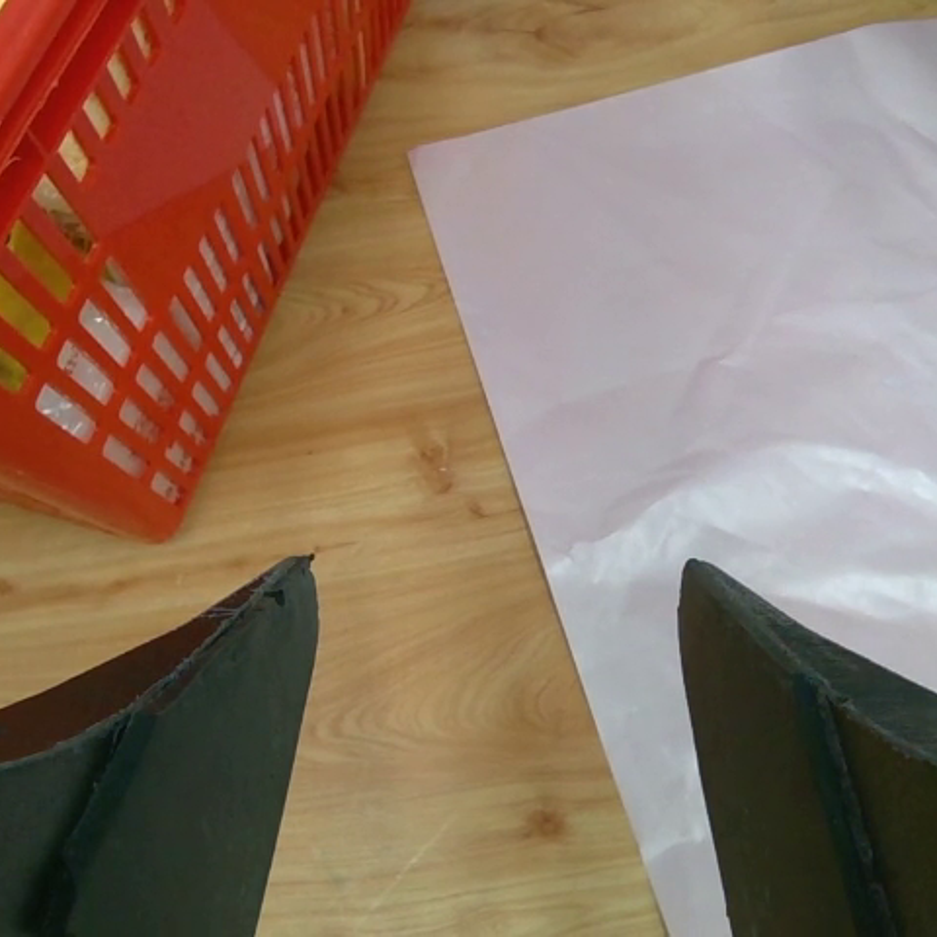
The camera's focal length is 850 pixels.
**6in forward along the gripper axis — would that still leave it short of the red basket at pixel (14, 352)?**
nope

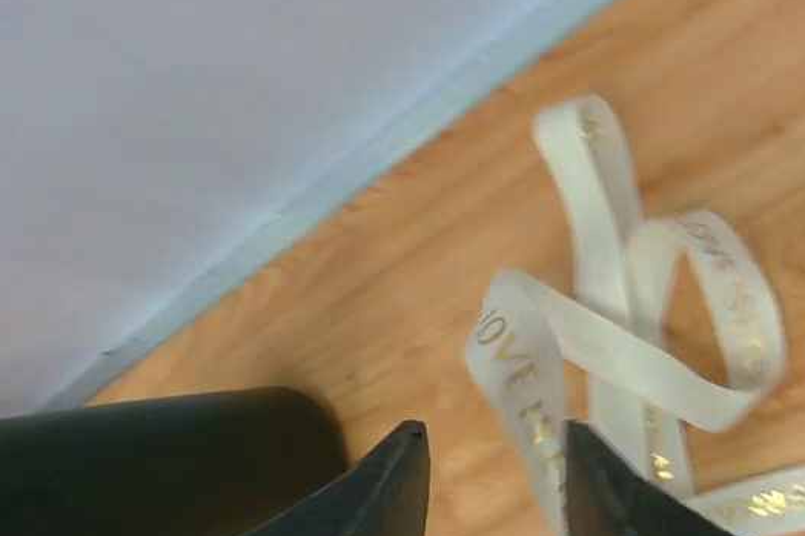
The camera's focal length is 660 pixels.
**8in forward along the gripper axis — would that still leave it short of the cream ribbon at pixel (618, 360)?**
nope

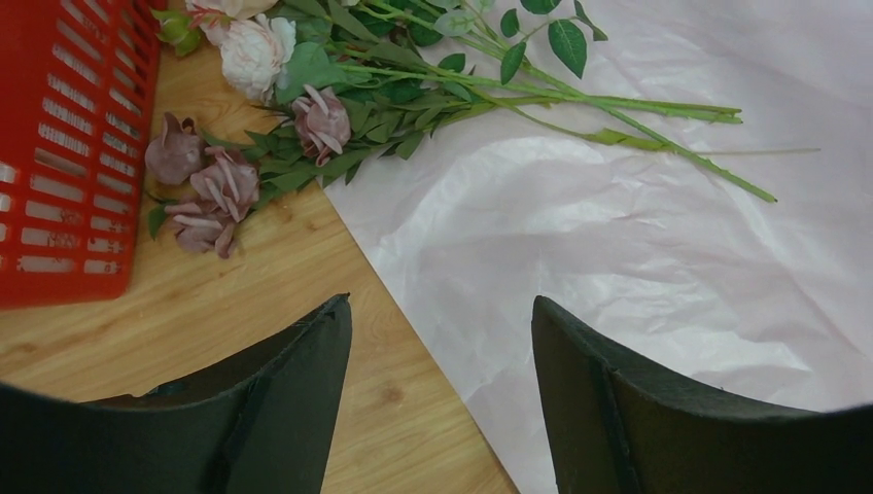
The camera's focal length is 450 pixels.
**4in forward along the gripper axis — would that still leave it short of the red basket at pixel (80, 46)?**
yep

